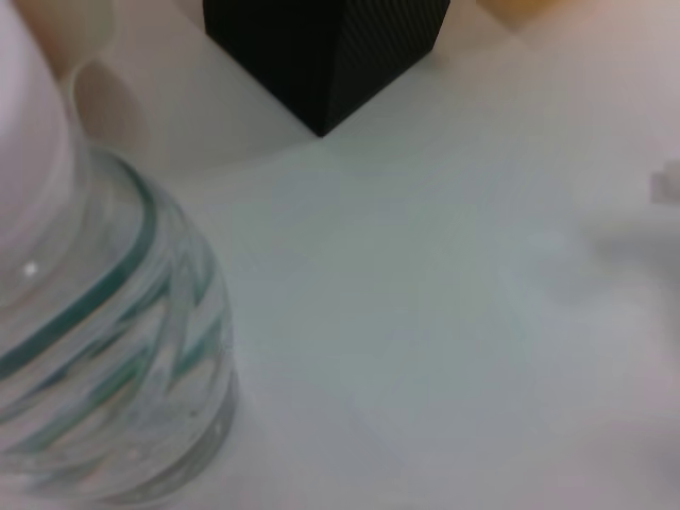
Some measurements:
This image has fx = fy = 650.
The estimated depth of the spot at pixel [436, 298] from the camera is 0.246 m.
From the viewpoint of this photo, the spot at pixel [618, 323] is 0.250 m away.
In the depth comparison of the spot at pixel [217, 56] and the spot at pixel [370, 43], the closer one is the spot at pixel [370, 43].
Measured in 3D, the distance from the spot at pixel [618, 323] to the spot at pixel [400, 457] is 0.101 m.
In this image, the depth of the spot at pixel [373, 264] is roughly 0.248 m.
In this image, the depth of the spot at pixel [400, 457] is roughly 0.222 m.
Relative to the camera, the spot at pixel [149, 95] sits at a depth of 0.266 m.
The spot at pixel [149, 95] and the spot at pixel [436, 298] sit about 0.142 m from each other.
